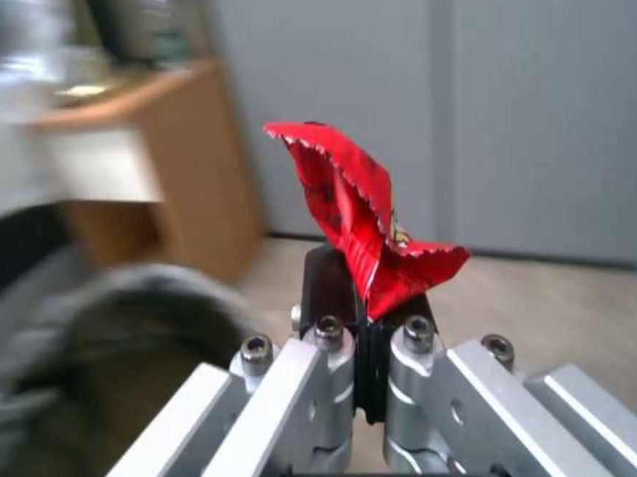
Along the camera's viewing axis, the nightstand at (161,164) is 79 centimetres out.
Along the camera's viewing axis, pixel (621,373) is 61 centimetres out.
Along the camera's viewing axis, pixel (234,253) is 101 centimetres out.
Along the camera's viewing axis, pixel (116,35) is 106 centimetres out.
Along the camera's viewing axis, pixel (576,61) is 64 centimetres out.
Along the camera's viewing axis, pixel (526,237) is 85 centimetres out.
